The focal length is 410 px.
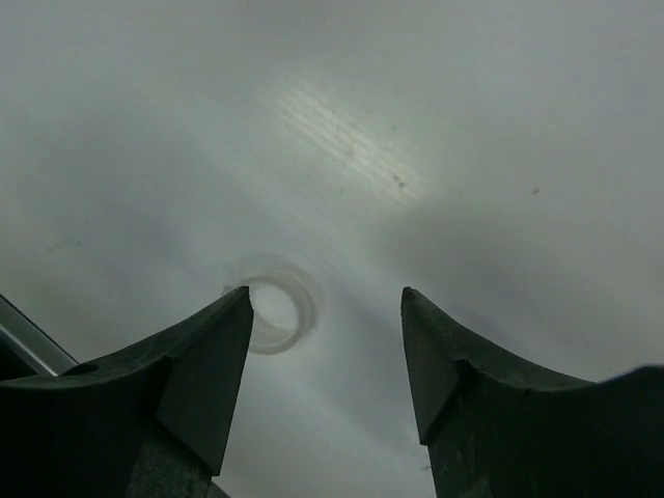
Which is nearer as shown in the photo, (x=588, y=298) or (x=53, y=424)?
(x=53, y=424)

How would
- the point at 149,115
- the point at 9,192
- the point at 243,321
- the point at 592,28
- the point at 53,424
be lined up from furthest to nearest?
the point at 9,192 > the point at 149,115 > the point at 592,28 > the point at 243,321 > the point at 53,424

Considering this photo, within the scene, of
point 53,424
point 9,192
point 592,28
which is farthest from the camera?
point 9,192

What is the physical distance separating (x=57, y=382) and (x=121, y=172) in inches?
9.73

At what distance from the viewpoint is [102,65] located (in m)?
0.28

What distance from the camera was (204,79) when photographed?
26.2cm

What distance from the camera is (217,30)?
0.847 feet

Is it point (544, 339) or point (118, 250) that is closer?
point (544, 339)

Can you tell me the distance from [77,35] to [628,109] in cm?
34.9

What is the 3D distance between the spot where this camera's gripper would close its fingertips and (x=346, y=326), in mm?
111

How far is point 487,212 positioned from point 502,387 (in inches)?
7.44

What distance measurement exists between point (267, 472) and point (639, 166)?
0.29 m

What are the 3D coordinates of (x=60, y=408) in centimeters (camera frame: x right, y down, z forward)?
(-3.4, 2.0, 4.9)

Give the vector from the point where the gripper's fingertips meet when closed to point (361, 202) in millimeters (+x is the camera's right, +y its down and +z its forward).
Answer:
(18, -45, 99)

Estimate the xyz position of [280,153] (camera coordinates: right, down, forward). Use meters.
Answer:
(-0.038, -0.058, 0.256)

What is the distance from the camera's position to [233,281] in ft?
0.88

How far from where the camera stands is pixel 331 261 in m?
0.25

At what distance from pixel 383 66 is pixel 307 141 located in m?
0.06

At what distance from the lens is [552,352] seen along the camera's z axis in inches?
9.19

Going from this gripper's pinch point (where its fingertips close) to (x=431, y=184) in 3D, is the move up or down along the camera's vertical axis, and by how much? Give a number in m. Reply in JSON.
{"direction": "up", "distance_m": 0.056}

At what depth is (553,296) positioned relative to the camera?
9.11 inches

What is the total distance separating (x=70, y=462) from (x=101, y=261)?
0.871 feet

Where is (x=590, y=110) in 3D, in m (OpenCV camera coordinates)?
(0.137, -0.075, 0.222)

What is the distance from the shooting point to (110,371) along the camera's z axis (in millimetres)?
73

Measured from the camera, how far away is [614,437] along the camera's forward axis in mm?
37

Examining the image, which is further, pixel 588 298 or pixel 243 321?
pixel 588 298

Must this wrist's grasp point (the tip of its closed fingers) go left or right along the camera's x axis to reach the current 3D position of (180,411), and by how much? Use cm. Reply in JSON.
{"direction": "left", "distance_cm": 2.8}
